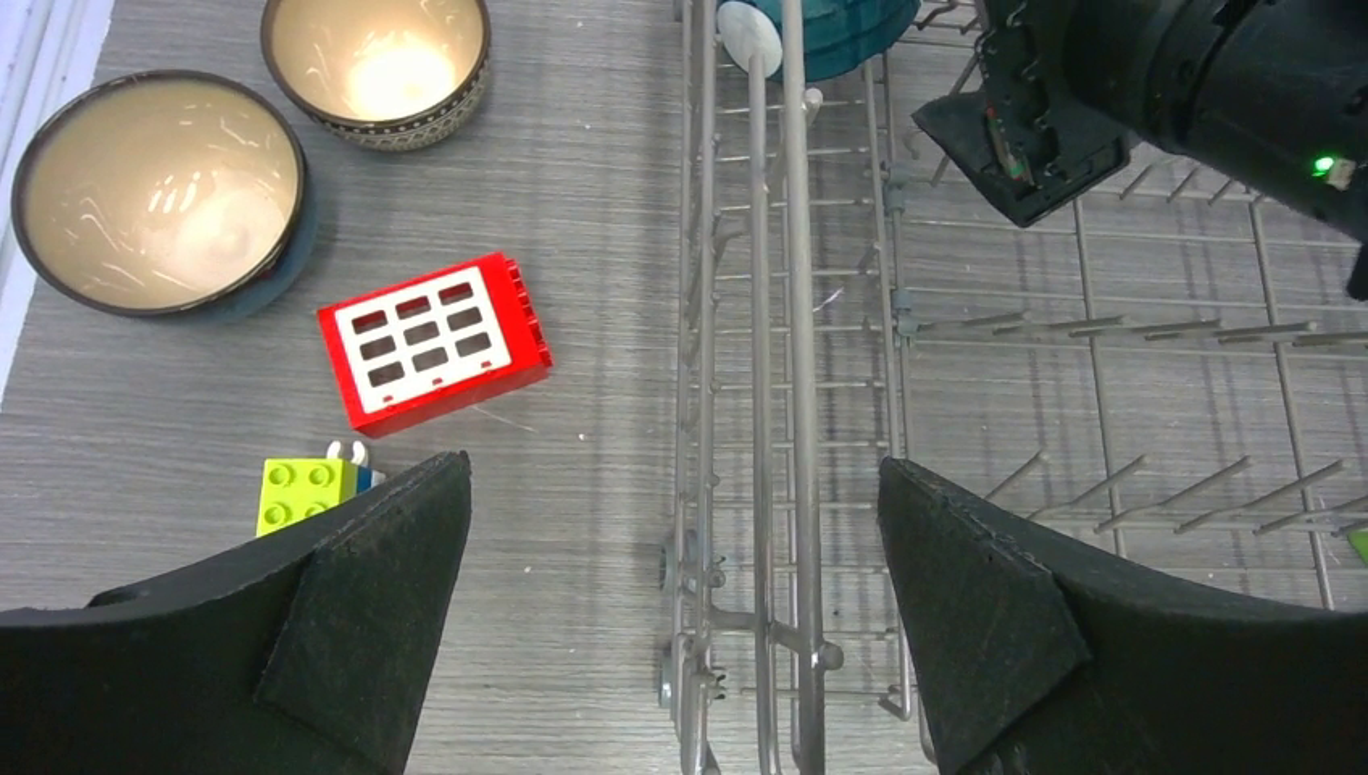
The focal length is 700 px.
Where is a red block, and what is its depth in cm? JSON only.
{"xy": [434, 339], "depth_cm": 34.2}
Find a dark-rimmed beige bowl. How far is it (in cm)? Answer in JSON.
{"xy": [378, 63], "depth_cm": 38.8}
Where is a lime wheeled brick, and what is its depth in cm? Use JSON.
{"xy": [305, 485], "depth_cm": 28.7}
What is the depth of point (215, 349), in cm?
36.3
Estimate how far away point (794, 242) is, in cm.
14.3
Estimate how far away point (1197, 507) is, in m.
0.390
